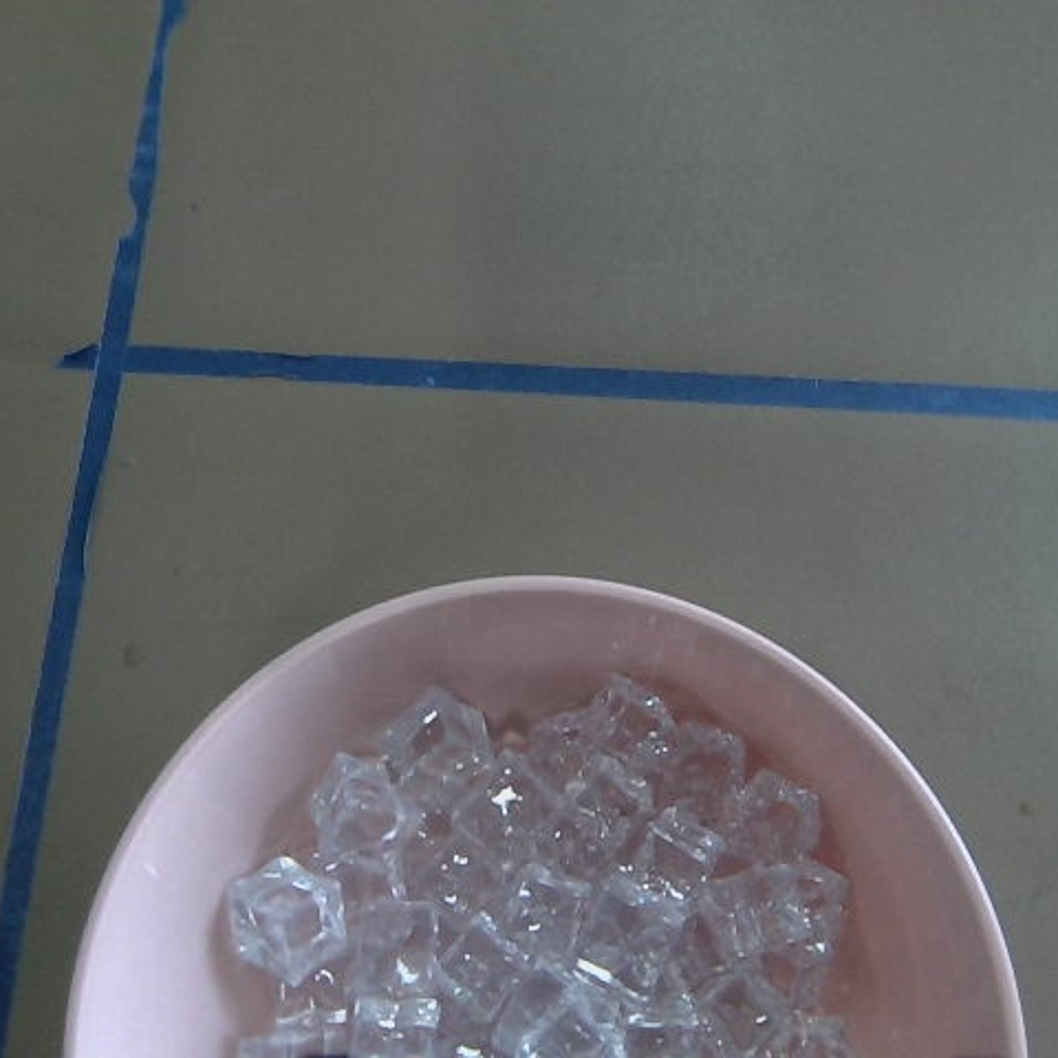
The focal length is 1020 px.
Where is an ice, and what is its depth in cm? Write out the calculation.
Position in the image: (285, 909)
Opposite edges: (287, 858), (287, 981)
Size in the image = 981 - 858 = 123 px
Real size: about 3.1 cm
Depth = focal length * real size / size in the image = 1020 * 3.1 / 123 = 25.7 cm
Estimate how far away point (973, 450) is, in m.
0.33
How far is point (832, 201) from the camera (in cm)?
34.5
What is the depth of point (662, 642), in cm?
24.6
